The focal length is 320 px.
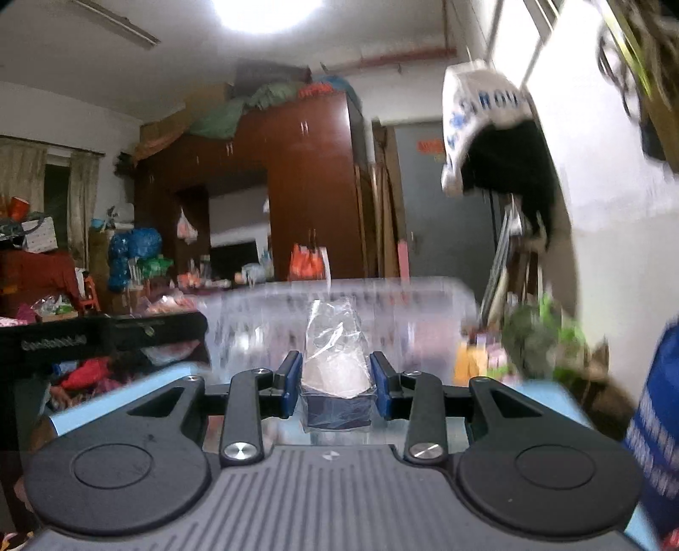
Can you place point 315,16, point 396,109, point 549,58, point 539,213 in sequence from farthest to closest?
point 396,109
point 315,16
point 539,213
point 549,58

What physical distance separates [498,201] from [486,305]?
3.759ft

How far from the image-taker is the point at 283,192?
254.2cm

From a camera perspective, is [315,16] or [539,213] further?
[315,16]

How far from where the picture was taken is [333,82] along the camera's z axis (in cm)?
251.2

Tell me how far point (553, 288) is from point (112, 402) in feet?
4.800

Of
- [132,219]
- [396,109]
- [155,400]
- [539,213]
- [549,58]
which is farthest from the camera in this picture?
[132,219]

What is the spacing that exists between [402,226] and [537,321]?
6.540ft

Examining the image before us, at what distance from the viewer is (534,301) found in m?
0.661

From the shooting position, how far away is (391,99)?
8.880 ft

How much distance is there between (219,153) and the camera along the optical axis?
2.707 meters

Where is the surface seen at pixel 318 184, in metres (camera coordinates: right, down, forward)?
(-0.144, -0.784, 2.444)

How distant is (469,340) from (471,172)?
787mm

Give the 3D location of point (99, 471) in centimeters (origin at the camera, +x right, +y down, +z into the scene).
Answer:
(-4.5, 3.6, 3.9)

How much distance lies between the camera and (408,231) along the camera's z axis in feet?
8.478

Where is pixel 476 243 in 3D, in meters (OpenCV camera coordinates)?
(1.163, -0.326, 2.436)

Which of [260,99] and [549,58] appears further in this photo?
[260,99]

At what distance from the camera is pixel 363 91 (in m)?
2.778

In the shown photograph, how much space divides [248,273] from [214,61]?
2.319 metres

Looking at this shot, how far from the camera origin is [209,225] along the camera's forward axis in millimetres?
3353

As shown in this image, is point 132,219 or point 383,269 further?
point 132,219

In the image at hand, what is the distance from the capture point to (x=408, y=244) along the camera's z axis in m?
2.608

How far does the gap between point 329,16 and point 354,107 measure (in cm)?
95.3
